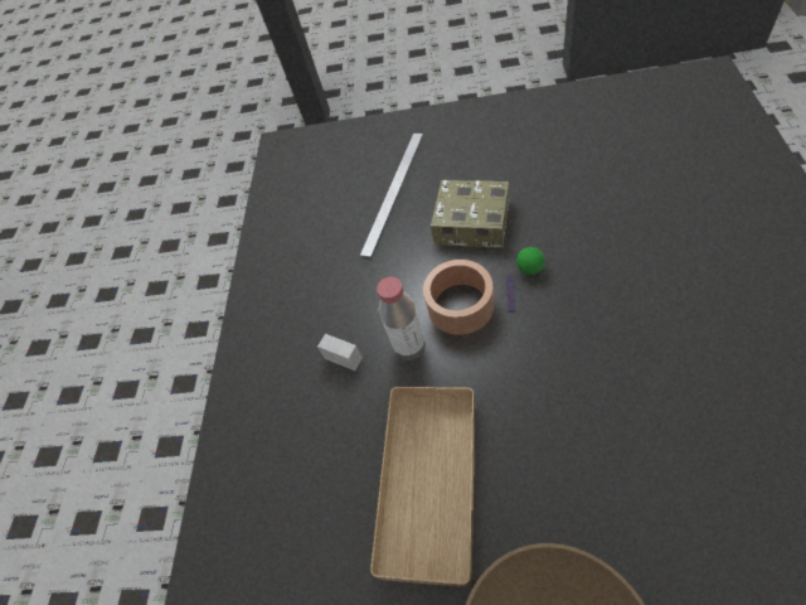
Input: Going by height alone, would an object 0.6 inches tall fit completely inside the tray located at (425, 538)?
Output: Yep.
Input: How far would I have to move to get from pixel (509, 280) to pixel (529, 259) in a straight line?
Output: 1.8 inches.
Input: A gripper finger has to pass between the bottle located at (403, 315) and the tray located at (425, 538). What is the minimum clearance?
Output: 2.1 inches.
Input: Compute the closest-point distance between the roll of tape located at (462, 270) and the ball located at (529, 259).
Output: 2.0 inches.
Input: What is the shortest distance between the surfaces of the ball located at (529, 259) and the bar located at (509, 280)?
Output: 0.5 inches.
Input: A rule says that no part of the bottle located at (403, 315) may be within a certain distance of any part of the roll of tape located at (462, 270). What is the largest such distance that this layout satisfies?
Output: 1.0 inches.
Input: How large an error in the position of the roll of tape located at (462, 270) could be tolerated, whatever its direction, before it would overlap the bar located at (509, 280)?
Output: 0.8 inches.
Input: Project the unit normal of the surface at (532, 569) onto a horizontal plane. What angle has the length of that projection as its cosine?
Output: 40°.
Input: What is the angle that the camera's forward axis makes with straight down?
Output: 35°.
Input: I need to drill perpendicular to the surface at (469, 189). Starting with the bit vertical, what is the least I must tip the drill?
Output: 0°.
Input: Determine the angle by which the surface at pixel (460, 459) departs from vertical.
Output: 90°.
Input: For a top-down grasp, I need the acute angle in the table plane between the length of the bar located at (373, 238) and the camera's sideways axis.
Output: 72°.
